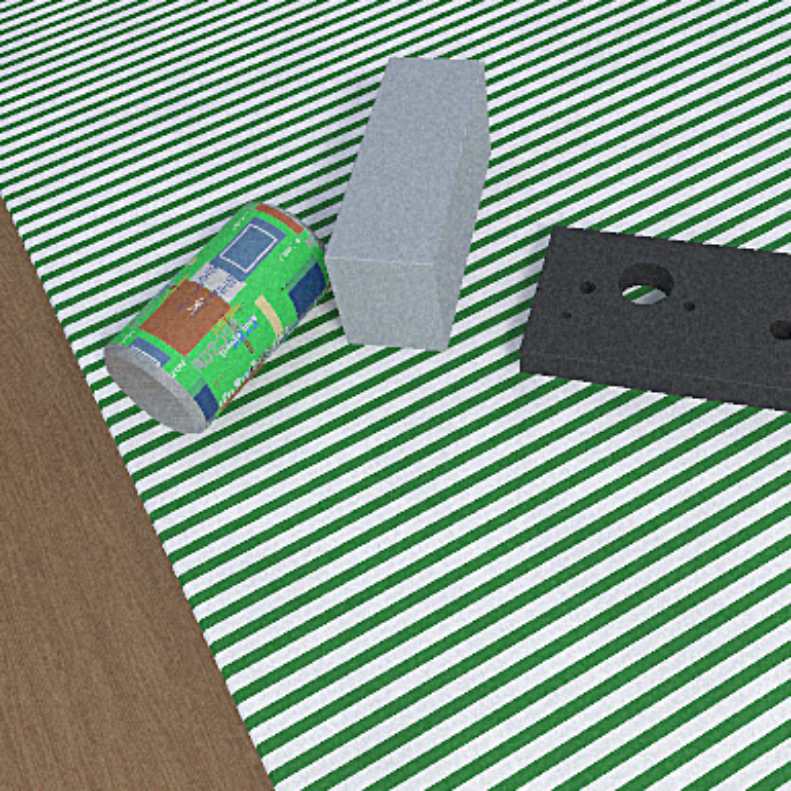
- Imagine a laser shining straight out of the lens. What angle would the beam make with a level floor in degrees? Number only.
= 53
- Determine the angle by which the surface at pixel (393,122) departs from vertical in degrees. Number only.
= 90
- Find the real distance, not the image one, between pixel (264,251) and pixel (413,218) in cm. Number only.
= 8.2
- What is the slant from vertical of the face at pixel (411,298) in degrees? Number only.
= 0
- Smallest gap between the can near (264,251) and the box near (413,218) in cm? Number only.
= 0.9
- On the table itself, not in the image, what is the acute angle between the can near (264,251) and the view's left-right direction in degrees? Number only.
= 56
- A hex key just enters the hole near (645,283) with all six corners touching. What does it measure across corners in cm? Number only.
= 3.1
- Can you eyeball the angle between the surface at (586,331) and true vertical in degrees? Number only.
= 90
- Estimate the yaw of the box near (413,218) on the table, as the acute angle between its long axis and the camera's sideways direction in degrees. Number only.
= 78
